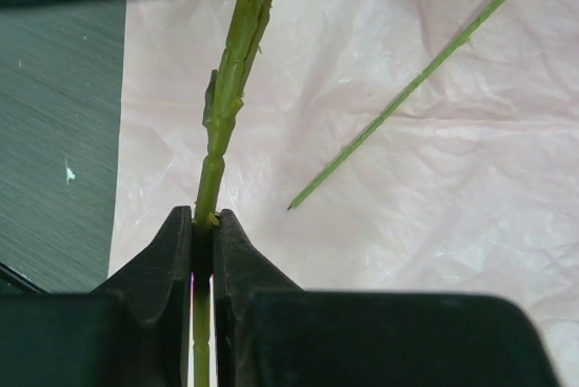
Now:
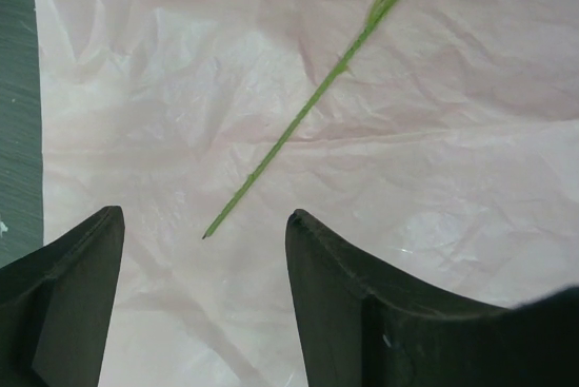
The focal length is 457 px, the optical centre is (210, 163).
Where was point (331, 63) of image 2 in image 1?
[450, 33]
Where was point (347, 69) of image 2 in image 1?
[468, 41]
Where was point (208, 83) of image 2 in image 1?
[311, 42]
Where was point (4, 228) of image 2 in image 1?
[71, 175]
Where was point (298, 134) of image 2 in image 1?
[404, 109]
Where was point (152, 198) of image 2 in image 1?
[234, 161]
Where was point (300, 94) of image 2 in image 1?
[412, 65]
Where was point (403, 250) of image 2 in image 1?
[506, 246]
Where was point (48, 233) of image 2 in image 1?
[121, 187]
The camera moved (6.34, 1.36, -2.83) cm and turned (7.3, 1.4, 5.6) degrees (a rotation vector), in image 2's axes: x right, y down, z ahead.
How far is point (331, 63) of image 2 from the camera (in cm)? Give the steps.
Match in image 1: (450, 33)
Lens distortion: small
Corrected for the turn = (450, 33) rotated by (-7.3, -1.4, -5.6) degrees = (419, 74)
Parallax in x = 419 - 331 = 88 px
Pixels from centre = 419 - 210 = 209 px
Depth = (focal length * move right - pixels from centre * move ahead) / parallax = (457 * 6.34 - 209 * (-2.83)) / 88 = (2897.38 - (-591.47)) / 88 = 3488.85 / 88 = 39.6 cm
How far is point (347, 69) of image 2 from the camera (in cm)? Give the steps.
Match in image 1: (468, 41)
Lens distortion: small
Corrected for the turn = (468, 41) rotated by (-7.3, -1.4, -5.6) degrees = (437, 80)
Parallax in x = 437 - 347 = 90 px
Pixels from centre = 437 - 210 = 227 px
Depth = (focal length * move right - pixels from centre * move ahead) / parallax = (457 * 6.34 - 227 * (-2.83)) / 90 = (2897.38 - (-642.41)) / 90 = 3539.79 / 90 = 39.3 cm
